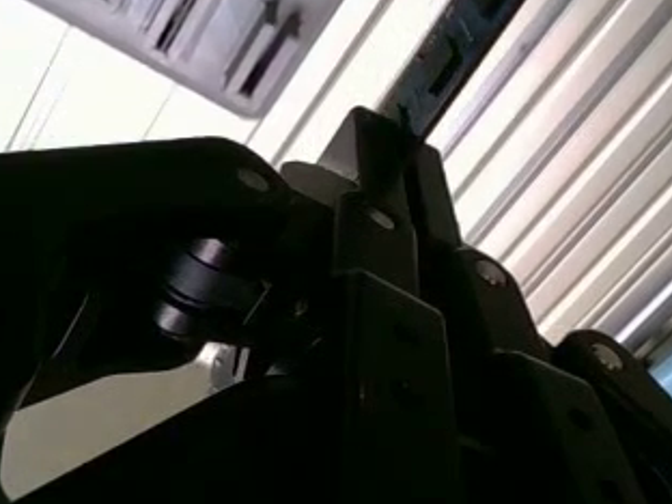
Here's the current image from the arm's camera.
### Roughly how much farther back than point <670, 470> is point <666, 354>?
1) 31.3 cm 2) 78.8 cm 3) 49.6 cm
1

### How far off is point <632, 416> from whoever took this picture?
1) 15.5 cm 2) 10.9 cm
2

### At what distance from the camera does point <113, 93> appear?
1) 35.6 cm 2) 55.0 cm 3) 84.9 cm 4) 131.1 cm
1

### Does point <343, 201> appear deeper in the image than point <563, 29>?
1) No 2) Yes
1

